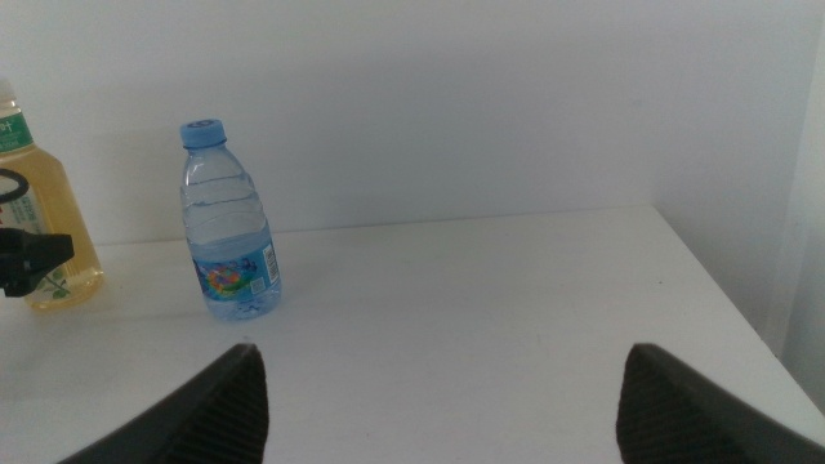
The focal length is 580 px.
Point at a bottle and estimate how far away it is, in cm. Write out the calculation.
Location: (224, 218)
Opposite edges: (199, 120), (249, 317)
Apparent size = √((249 - 199)² + (317 - 120)²) = 203 px
True size ≈ 16.9 cm
Depth = focal length × true size / apparent size = 580 × 16.9 / 203 = 48.3 cm
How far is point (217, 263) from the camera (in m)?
0.479
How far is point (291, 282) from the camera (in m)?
0.562
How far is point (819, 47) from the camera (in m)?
0.561
